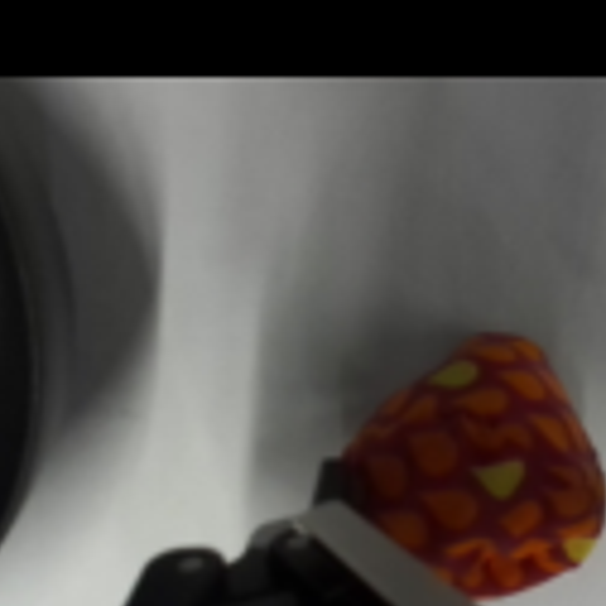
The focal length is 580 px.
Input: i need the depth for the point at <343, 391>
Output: 16.9 centimetres
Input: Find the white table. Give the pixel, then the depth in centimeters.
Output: <574, 228>, 15.8 centimetres
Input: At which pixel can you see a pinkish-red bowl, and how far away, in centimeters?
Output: Not in frame
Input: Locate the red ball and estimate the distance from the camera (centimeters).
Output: <483, 464>, 11.8 centimetres
